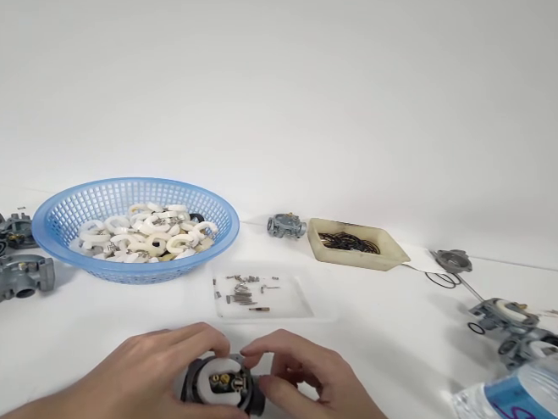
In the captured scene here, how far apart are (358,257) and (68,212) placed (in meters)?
0.510

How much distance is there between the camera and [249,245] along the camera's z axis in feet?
1.673

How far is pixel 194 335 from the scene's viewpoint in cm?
22.1

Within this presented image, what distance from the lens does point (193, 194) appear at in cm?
48.6

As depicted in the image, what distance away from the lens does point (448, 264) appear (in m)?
0.646

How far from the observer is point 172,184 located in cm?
48.3

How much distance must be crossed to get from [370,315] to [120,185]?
506mm

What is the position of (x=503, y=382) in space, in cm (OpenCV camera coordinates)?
(22.3, 23.3, 32.4)

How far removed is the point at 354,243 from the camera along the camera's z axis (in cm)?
60.8

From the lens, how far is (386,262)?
1.793 feet

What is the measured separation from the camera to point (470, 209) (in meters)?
0.950

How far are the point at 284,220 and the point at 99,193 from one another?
35.6 cm

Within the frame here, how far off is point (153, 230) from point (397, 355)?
0.405 m

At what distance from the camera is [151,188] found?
18.72 inches

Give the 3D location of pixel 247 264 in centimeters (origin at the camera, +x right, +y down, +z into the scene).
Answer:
(-5.7, 12.5, 45.9)

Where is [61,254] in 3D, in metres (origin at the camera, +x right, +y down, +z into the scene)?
(-0.245, 0.067, 0.263)
